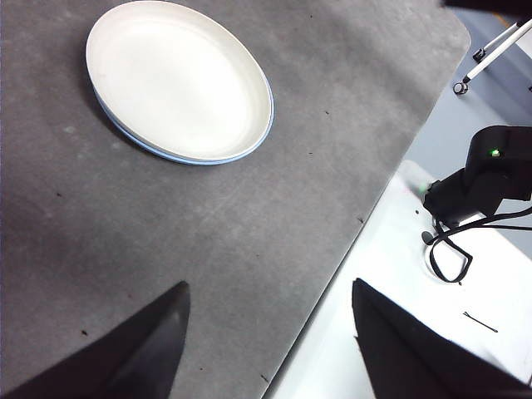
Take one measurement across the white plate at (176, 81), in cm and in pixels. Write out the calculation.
Real size ≈ 21.0 cm
Edge pixels: (97, 21), (258, 146)
Size in pixels = sqrt((258 - 97)^2 + (146 - 21)^2) = 204 px
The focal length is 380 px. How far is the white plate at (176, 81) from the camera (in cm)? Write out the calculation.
Depth = focal length * real size / size in pixels = 380 * 21.0 / 204 = 39.1 cm
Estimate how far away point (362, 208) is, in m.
0.479
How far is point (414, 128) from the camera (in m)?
0.594
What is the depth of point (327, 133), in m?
0.510
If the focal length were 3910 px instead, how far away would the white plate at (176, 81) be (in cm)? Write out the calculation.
Depth = focal length * real size / size in pixels = 3910 * 21.0 / 204 = 402.5 cm
